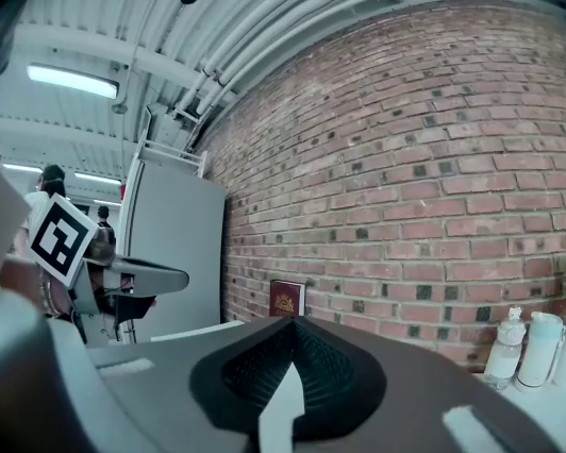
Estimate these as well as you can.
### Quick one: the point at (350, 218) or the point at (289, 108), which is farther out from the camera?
The point at (289, 108).

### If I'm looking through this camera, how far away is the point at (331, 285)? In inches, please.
Roughly 20.3 inches.

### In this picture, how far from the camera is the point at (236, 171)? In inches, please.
Roughly 42.8 inches.

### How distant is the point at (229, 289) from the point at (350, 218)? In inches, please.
Roughly 33.2 inches.

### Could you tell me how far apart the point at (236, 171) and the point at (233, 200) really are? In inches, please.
Roughly 8.4 inches.

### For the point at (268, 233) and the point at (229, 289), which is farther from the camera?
The point at (229, 289).

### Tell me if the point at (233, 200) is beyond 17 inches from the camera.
Yes.

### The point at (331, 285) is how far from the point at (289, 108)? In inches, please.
Roughly 36.5 inches.

